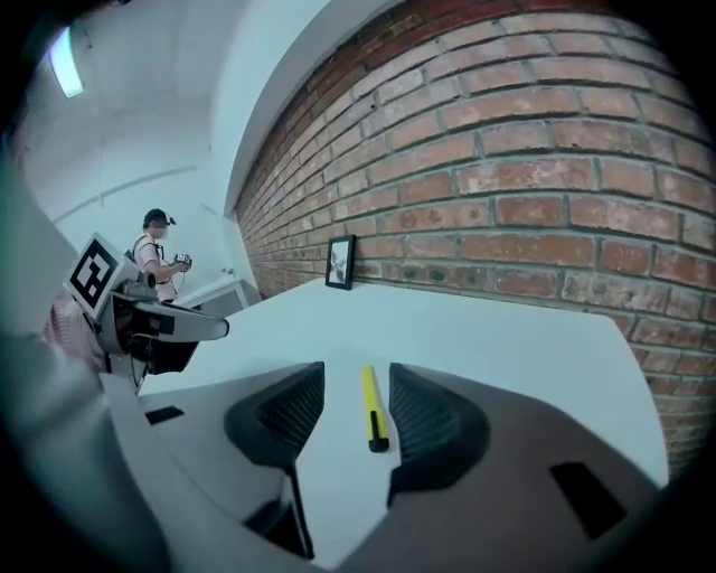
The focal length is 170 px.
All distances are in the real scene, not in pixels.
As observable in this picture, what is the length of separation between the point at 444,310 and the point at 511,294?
0.417 ft

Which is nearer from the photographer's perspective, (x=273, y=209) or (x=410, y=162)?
(x=410, y=162)

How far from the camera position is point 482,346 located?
182 millimetres

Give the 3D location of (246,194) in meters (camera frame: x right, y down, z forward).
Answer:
(-0.870, -0.696, 1.067)

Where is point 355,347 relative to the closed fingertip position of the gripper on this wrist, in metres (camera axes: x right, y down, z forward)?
(0.001, 0.041, 0.135)

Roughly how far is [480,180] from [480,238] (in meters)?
0.10

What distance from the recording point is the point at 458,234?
0.27 meters

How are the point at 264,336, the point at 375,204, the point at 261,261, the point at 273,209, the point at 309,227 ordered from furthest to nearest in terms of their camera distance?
the point at 261,261
the point at 273,209
the point at 309,227
the point at 375,204
the point at 264,336

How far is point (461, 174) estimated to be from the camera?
0.23 meters

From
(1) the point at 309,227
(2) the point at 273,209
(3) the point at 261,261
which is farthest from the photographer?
(3) the point at 261,261

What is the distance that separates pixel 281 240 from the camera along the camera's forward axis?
83.4 cm

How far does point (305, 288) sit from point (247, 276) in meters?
1.67

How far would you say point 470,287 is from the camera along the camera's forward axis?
0.950ft

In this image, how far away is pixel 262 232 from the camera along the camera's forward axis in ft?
3.38

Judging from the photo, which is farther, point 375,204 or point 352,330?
point 375,204

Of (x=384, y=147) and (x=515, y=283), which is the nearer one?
(x=515, y=283)

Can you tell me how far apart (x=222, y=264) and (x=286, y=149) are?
1.68m

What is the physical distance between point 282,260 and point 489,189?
3.160ft

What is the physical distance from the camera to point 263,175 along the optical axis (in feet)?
2.48

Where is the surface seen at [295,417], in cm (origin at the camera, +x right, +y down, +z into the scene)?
(-3.0, 6.4, 6.5)

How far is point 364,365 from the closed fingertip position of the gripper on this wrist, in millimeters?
112

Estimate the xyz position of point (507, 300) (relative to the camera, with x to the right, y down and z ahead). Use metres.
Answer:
(0.266, 0.029, 0.245)

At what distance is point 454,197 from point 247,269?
2120mm

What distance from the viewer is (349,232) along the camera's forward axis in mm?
467

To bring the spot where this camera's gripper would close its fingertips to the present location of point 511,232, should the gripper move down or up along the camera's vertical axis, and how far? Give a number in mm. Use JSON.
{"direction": "up", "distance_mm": 136}

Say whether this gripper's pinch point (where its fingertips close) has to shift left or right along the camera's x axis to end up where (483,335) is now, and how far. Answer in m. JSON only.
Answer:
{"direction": "right", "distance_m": 0.180}

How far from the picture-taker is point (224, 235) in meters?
1.57
